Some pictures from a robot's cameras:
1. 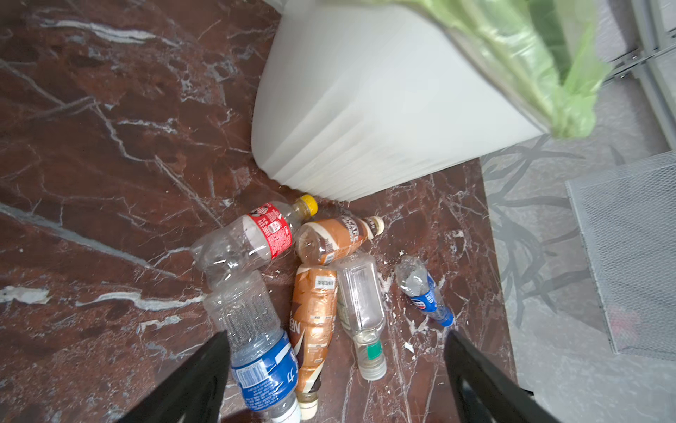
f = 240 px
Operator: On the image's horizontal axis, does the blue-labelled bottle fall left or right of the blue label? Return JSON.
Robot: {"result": "right"}
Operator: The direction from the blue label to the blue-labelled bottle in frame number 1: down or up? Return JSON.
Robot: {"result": "up"}
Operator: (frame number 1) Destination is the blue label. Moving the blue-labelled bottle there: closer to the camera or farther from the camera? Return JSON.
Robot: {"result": "closer"}
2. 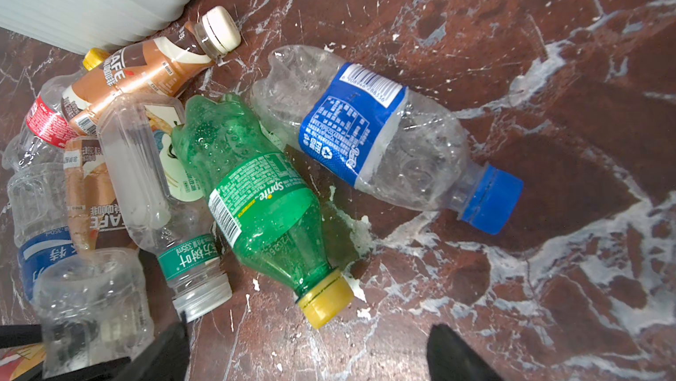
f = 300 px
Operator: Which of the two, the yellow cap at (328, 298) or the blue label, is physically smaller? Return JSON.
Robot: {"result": "yellow cap"}
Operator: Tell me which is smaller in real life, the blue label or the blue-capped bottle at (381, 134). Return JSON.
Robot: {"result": "blue label"}
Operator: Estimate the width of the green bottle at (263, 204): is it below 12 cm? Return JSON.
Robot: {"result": true}
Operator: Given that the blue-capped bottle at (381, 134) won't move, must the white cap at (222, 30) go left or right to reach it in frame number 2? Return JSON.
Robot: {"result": "right"}
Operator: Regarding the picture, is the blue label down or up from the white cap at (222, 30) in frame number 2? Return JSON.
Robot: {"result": "down"}
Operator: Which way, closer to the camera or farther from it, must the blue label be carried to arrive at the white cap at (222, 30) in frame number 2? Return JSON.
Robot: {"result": "farther"}
